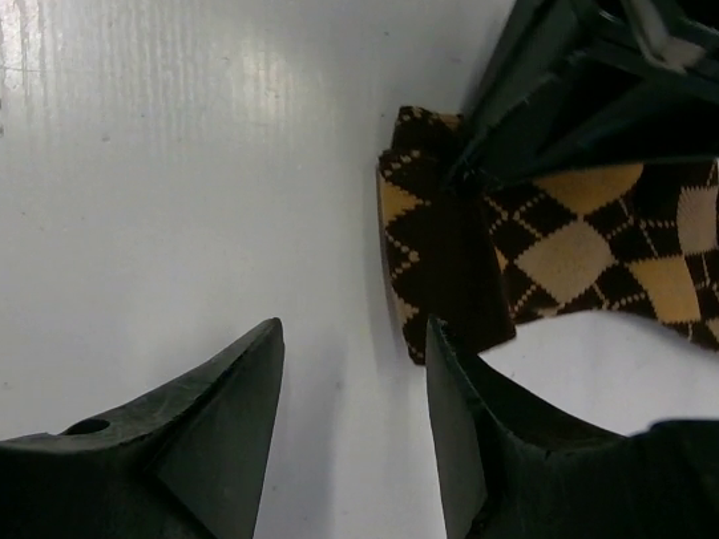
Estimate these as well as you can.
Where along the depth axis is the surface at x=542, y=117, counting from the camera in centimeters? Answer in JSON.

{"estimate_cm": 15.4}

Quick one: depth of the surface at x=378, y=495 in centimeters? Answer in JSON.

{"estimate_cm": 21.2}

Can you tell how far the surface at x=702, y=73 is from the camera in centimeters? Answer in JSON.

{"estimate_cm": 12.4}

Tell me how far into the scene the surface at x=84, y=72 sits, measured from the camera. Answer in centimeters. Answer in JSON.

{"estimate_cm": 15.9}

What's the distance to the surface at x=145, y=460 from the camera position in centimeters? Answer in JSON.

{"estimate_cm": 6.3}

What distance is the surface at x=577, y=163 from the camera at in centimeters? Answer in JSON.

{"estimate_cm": 17.0}

